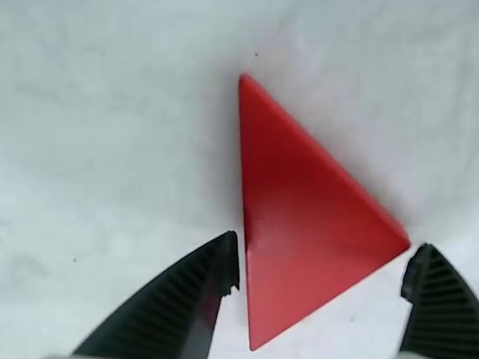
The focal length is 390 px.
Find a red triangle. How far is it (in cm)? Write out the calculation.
Position in the image: (320, 235)
Edge pixels: (244, 212), (380, 206)
Span in pixels = √((380 − 244)² + (212 − 206)²) = 136 px
Actual span ≈ 4.1 cm
Distance from the camera = focal length × actual span / span in pixels = 390 × 4.1 / 136 = 11.8 cm
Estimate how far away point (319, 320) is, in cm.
14.0
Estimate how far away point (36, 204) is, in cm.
13.0
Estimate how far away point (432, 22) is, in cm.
9.8
